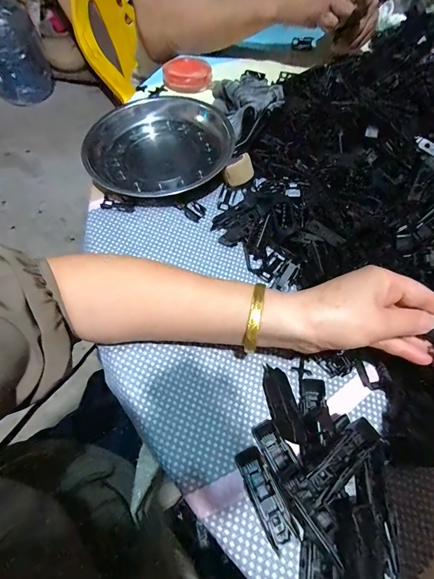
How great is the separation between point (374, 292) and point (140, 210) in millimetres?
275

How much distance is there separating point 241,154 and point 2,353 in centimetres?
32.7

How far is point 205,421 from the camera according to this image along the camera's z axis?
0.27 metres

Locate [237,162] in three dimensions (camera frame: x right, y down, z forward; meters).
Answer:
(0.025, -0.154, 0.396)

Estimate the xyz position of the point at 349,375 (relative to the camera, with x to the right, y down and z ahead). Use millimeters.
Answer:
(122, 79, 301)

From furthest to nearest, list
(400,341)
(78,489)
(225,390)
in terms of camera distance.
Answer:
(78,489), (225,390), (400,341)

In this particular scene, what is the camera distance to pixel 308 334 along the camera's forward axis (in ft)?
0.73

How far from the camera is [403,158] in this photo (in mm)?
365

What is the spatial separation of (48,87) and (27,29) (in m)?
0.36

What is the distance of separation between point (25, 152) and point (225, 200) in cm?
196.2

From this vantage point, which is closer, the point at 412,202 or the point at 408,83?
the point at 412,202

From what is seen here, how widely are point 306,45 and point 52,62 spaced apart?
206.1 centimetres

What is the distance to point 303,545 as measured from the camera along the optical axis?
231mm

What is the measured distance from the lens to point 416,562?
23.3 centimetres

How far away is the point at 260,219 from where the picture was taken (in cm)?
36.4

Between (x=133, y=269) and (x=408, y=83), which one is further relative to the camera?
(x=408, y=83)

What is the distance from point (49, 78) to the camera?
2104mm

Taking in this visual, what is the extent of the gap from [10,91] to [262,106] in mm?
2360

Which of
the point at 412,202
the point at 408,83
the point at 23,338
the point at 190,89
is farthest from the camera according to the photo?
the point at 190,89

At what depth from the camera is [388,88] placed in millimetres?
432

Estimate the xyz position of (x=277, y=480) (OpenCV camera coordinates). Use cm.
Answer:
(4.6, 14.3, 24.4)

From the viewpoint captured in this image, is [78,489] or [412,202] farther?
[78,489]

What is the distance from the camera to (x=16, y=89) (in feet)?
6.68
